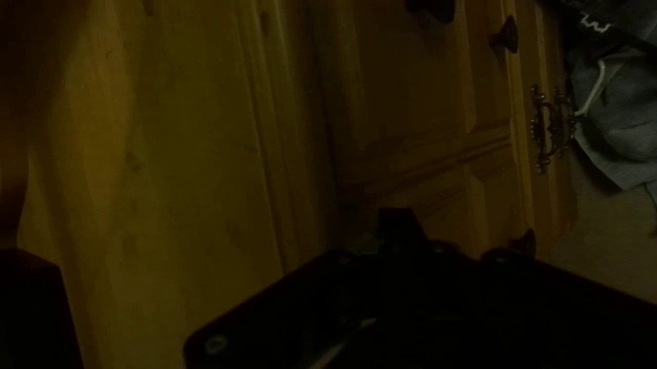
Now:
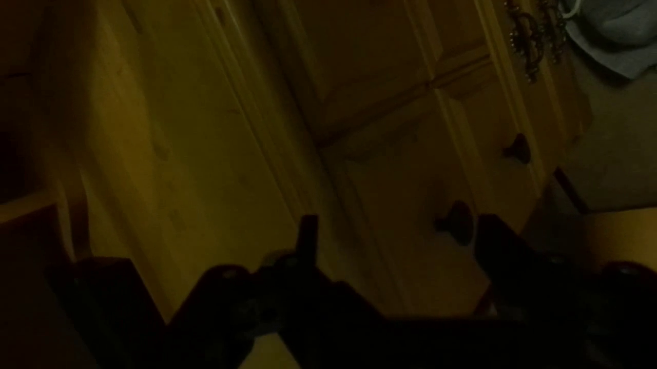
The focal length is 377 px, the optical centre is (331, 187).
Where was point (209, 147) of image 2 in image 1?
[199, 177]
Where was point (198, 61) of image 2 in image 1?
[217, 70]
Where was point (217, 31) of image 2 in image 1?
[254, 40]
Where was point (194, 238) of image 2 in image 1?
[146, 274]
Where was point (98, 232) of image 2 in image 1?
[29, 225]
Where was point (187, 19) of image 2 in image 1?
[218, 14]
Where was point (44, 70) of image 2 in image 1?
[18, 26]
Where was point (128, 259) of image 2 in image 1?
[57, 267]
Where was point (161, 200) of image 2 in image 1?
[117, 216]
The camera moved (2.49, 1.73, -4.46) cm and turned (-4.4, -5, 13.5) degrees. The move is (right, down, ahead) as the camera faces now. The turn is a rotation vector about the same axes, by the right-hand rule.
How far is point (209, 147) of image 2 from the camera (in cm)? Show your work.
Same point in image 1: (199, 177)
Lens distortion: small
Without the rotation = (199, 177) rotated by (4.4, 5, -13.5) degrees = (232, 175)
Parallax in y = 175 − 147 = 28 px
Pixels from centre = 175 − 187 = -12 px
Depth = (focal length × move down − pixels from centre × move ahead) ÷ parallax = (377 × 1.73 − (-12) × (-4.46)) ÷ 28 = (652.21 − 53.52) ÷ 28 = 598.69 ÷ 28 = 21.4 cm
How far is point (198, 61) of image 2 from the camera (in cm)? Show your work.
Same point in image 1: (217, 70)
Lens distortion: small
Without the rotation = (217, 70) rotated by (4.4, 5, -13.5) degrees = (222, 67)
Parallax in x = 222 − 198 = 24 px
Pixels from centre = 222 − 331 = -109 px
Depth = (focal length × move right − pixels from centre × move ahead) ÷ parallax = (377 × 2.49 − (-109) × (-4.46)) ÷ 24 = (938.73 − 486.14) ÷ 24 = 452.59 ÷ 24 = 18.9 cm
